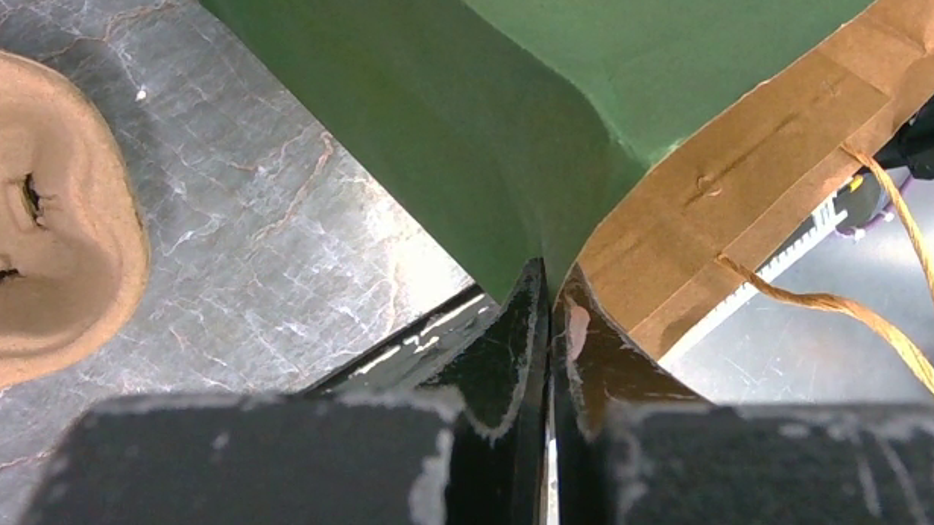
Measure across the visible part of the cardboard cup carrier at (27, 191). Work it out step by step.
Actual size ≈ 10.2 cm
Opposite edges: (27, 59), (27, 380)
Size in the image = 380 - 59 = 321 px
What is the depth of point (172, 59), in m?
0.286
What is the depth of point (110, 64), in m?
0.273
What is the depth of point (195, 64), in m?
0.291
